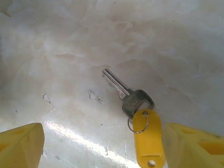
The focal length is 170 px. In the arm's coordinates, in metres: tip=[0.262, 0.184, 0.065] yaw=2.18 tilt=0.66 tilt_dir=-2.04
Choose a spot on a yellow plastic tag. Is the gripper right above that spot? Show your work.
Yellow plastic tag: pixel (147, 139)
Where the gripper would land: (124, 115)
Offset right in the image ≈ 0.018 m
Offset up in the image ≈ -0.018 m
Image right, in the arm's axes = (cos(yaw), sin(yaw)) = (cos(2.18), sin(2.18)) = (-0.572, 0.820)
Image up, in the arm's axes = (-sin(yaw), cos(yaw)) = (-0.820, -0.572)
Move = offset right * image right + offset up * image up = 0.018 * (-0.572, 0.820) + (-0.018) * (-0.820, -0.572) = (0.004, 0.025) m
New position = tip + move = (0.262, 0.184) + (0.004, 0.025) = (0.266, 0.209) m
Distance to move = sqrt(0.004^2 + 0.025^2) = 0.025 m
Lined up (within 0.02 m)? 0.025 >= 0.02, so no
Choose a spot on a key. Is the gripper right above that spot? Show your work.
Key: pixel (129, 96)
Where the gripper would land: (124, 115)
Offset right in the image ≈ 0.004 m
Offset up in the image ≈ 0.015 m
Image right, in the arm's axes = (cos(yaw), sin(yaw)) = (cos(2.18), sin(2.18)) = (-0.572, 0.820)
Image up, in the arm's axes = (-sin(yaw), cos(yaw)) = (-0.820, -0.572)
Move = offset right * image right + offset up * image up = 0.004 * (-0.572, 0.820) + 0.015 * (-0.820, -0.572) = (-0.015, -0.005) m
New position = tip + move = (0.262, 0.184) + (-0.015, -0.005) = (0.247, 0.179) m
Distance to move = sqrt((-0.015)^2 + (-0.005)^2) = 0.016 m
Lined up (within 0.02 m)? 0.016 < 0.02, so yes
